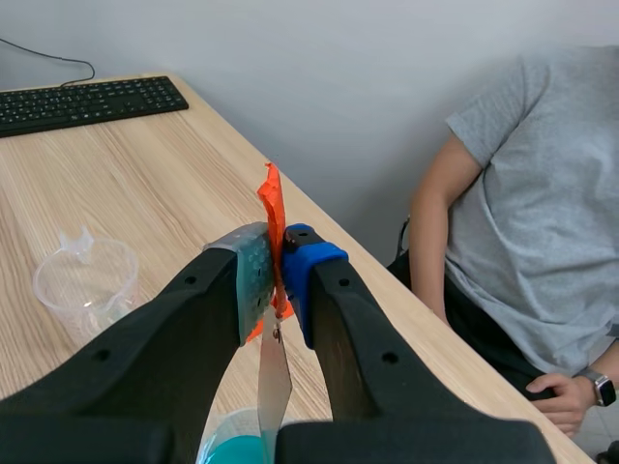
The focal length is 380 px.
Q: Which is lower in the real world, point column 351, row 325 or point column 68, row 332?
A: point column 68, row 332
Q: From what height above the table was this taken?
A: ~16.6 inches
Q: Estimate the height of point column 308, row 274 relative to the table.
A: ~13.5 inches
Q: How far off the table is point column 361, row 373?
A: ~14.3 inches
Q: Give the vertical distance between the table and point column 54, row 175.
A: ~0.0 inches
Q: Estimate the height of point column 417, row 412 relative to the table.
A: ~14.5 inches
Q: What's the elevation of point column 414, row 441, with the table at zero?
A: ~14.9 inches
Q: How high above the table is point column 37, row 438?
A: ~14.5 inches
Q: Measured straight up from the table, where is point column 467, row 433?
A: ~14.9 inches
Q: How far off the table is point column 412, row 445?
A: ~14.9 inches
